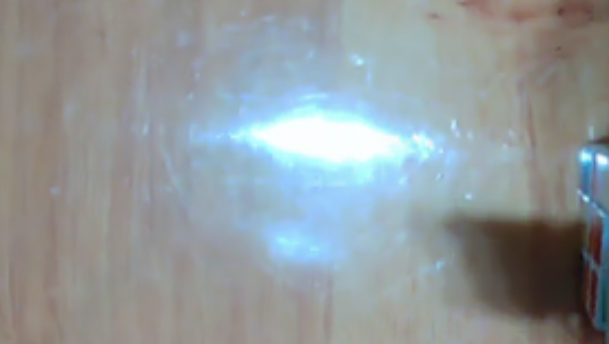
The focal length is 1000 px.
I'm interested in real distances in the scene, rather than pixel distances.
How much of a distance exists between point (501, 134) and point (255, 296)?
0.108 metres

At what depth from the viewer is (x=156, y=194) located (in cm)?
37.6

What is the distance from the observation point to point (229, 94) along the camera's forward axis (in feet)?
1.212

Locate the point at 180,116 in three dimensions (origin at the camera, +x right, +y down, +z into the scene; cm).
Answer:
(-4.3, -1.9, 37.2)

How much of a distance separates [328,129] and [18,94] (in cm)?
11.0

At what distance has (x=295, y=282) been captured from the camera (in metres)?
0.373

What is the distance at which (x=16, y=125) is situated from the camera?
0.381m

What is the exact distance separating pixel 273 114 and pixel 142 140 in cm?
4.8

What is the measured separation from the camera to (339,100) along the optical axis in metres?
0.364

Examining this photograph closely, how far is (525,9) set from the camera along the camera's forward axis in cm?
35.2

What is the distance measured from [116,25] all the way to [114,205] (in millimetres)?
64

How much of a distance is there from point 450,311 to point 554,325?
0.039 m

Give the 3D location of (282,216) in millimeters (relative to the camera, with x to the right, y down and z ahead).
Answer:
(-8, 16, 371)

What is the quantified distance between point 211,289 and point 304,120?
0.233 ft

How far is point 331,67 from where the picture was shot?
1.192 feet

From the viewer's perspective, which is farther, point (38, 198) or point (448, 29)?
point (38, 198)

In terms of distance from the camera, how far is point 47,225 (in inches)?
15.06

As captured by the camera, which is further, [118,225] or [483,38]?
[118,225]

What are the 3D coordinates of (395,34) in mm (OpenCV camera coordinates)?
(32, -49, 359)

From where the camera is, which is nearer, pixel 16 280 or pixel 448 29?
pixel 448 29

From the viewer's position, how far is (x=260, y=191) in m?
0.371
